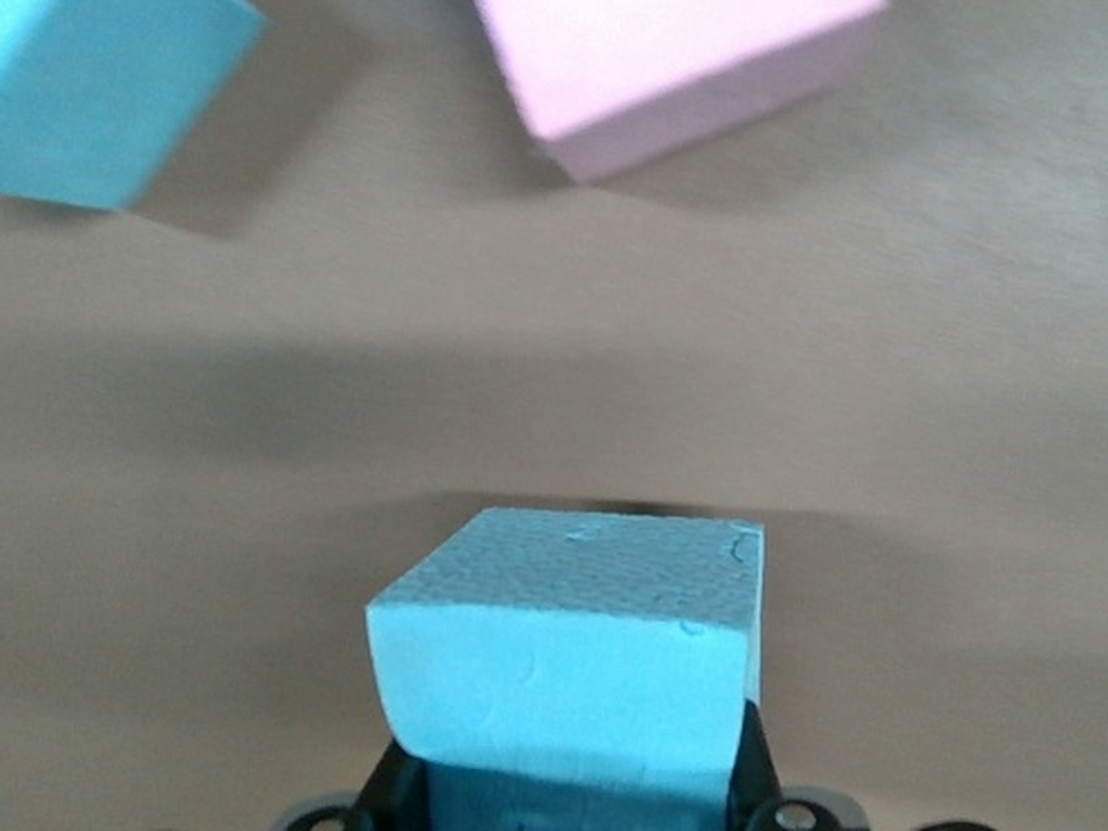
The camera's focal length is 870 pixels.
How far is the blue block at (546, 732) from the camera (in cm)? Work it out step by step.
Actual span: about 5.2 cm
Edge pixels: (395, 732), (739, 732)
Span in pixels = 739 - 395 = 344 px
Depth = focal length * actual span / span in pixels = 870 * 5.2 / 344 = 13.2 cm
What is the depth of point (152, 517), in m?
0.229
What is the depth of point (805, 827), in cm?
11.3
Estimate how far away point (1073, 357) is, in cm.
20.3
